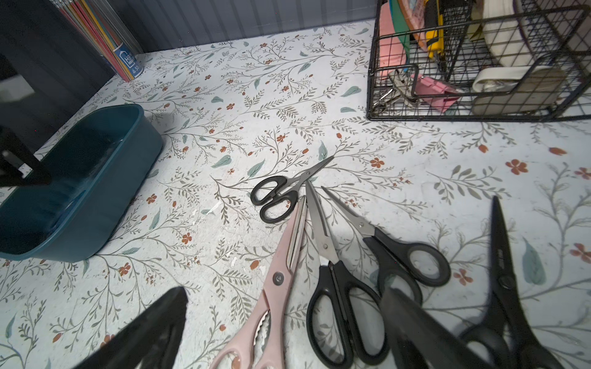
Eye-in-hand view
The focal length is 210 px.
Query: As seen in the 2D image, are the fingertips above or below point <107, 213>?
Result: Below.
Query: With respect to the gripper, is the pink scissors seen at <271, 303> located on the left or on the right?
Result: Left.
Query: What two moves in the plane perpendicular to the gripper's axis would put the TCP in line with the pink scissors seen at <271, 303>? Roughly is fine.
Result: Left 2 cm / down 10 cm.
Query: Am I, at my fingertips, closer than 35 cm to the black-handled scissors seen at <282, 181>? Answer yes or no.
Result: Yes.
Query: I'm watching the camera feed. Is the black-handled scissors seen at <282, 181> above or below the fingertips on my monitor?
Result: Above.
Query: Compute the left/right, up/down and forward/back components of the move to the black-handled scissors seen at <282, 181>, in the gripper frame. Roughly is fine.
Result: Left 1 cm / down 4 cm / forward 18 cm.
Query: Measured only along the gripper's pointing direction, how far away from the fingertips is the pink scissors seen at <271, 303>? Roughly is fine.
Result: Approx. 7 cm.
